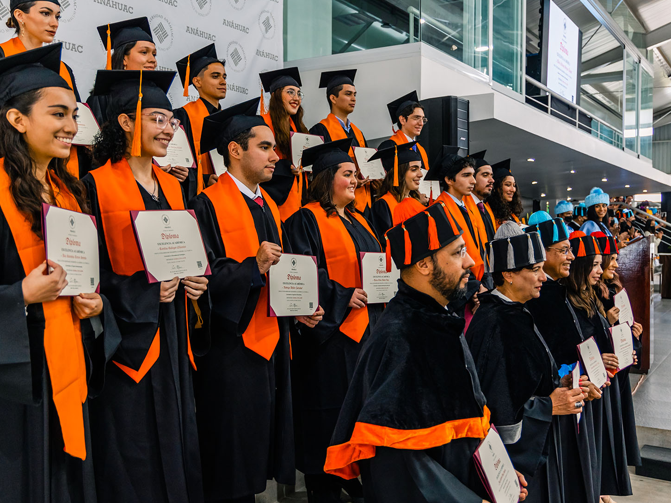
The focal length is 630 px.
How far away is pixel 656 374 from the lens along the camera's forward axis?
7.03 m

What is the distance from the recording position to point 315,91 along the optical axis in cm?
655

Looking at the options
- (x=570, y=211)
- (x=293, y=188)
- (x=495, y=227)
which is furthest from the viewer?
(x=570, y=211)

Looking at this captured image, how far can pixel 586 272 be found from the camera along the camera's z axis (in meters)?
3.55

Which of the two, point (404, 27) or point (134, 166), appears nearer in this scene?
point (134, 166)

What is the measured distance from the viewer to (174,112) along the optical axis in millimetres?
3857

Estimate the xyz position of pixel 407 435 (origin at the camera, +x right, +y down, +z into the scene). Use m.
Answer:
(0.20, 0.51, 1.76)

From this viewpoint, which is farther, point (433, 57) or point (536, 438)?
point (433, 57)

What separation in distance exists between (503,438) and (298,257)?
123 cm

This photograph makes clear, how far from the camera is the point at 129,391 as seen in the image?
231 cm

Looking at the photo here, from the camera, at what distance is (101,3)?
4922 millimetres

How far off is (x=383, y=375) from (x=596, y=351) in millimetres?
1834

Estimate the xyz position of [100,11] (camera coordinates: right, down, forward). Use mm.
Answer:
(-1867, -1901, 4907)

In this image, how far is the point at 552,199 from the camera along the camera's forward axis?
69.1 ft

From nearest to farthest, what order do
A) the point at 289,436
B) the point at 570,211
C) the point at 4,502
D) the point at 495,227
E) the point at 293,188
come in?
1. the point at 4,502
2. the point at 289,436
3. the point at 293,188
4. the point at 495,227
5. the point at 570,211

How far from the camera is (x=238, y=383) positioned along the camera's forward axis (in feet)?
9.22

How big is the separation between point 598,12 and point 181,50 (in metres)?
12.5

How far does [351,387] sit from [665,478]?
412 centimetres

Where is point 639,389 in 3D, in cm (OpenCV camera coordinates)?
(305, 139, 639)

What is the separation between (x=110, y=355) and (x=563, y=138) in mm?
9189

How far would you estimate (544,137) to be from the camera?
8903mm

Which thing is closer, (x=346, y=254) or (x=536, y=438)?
(x=536, y=438)

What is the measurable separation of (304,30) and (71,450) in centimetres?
584
